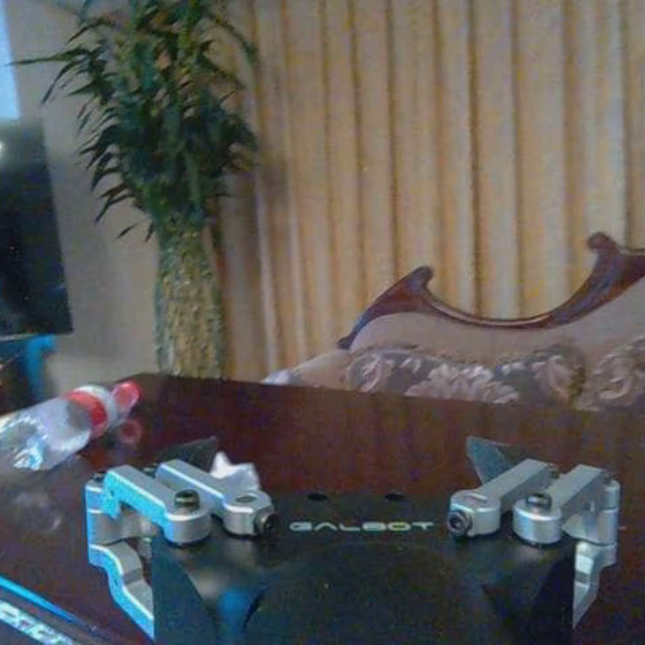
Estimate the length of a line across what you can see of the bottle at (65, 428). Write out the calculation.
True size ≈ 5.9 cm
Edge pixels: (53, 398), (75, 453)
Size in pixels = √((75 - 53)² + (453 - 398)²) = 59 px
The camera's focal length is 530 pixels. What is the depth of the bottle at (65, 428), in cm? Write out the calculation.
Depth = focal length × true size / size in pixels = 530 × 5.9 / 59 = 53.0 cm
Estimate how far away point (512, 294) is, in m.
2.189
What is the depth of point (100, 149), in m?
2.101
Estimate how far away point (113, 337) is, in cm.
287.5
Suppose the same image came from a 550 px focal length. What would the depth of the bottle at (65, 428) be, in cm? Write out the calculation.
Depth = focal length × true size / size in pixels = 550 × 5.9 / 59 = 55.0 cm
